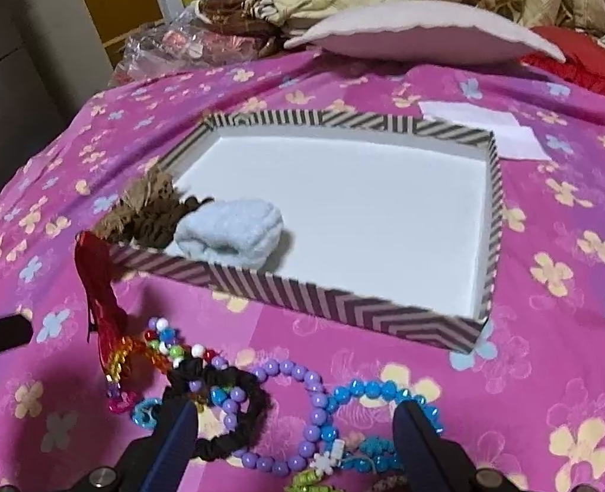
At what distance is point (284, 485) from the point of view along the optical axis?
160 millimetres

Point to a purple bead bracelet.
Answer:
(301, 403)

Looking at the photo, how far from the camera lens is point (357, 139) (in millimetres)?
378

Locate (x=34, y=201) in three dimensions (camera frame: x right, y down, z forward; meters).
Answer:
(-0.453, -0.099, 0.496)

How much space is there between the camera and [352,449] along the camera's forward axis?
0.536ft

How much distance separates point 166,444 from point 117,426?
6.38 inches

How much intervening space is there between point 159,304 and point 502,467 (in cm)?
26.3

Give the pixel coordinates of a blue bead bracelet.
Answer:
(380, 392)

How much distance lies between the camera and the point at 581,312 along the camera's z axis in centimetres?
19.8

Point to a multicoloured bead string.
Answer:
(167, 345)

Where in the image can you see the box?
(348, 308)

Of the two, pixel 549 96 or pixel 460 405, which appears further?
pixel 549 96

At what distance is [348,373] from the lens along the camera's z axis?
0.203 metres

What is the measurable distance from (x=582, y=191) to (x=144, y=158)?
1.756ft

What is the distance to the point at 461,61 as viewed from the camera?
50.4cm

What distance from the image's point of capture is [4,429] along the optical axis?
0.662 ft

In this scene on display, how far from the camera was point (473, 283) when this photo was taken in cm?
23.1

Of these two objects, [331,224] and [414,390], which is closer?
[414,390]

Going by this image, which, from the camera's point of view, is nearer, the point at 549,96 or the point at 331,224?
the point at 331,224

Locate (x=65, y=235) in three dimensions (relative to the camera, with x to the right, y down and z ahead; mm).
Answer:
(-291, -25, 381)

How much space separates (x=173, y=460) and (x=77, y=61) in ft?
6.122

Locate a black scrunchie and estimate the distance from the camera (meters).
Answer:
(244, 419), 0.175 meters

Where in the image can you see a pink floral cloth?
[604,274]
